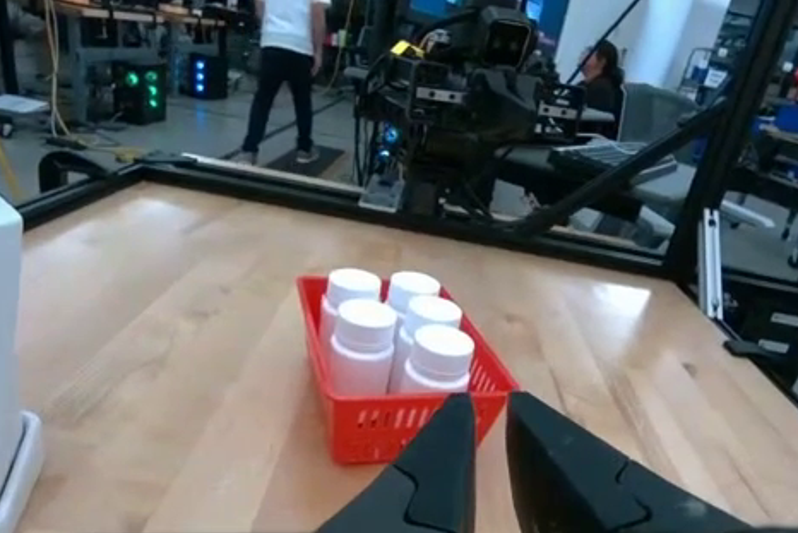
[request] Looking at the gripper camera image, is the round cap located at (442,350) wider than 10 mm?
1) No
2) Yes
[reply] 2
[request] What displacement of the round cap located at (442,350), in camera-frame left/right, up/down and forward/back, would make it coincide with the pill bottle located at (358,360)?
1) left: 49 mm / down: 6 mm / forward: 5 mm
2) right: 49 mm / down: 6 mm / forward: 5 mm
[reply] 1
